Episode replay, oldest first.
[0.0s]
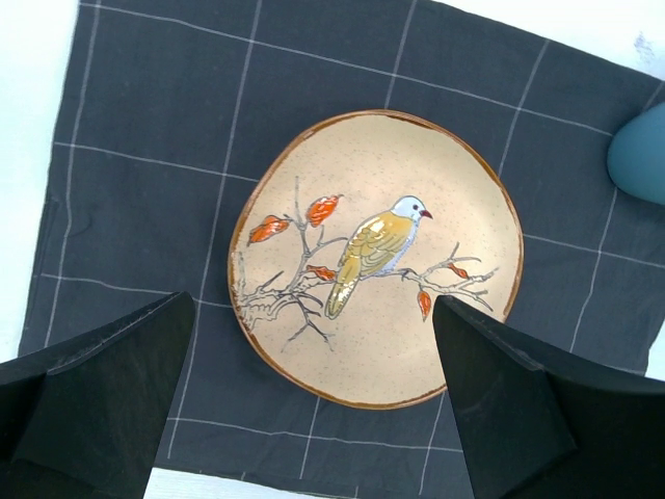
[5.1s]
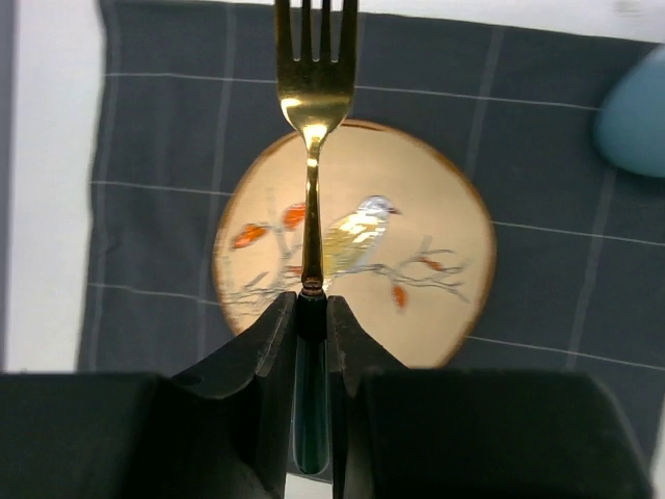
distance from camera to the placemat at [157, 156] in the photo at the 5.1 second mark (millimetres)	328
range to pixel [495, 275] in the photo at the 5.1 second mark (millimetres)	299
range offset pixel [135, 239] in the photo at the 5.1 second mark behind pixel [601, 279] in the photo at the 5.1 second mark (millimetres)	46
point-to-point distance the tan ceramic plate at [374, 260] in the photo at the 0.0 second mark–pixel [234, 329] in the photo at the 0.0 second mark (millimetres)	109
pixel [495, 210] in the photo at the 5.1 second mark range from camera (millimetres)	297
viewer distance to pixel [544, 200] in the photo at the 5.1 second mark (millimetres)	292
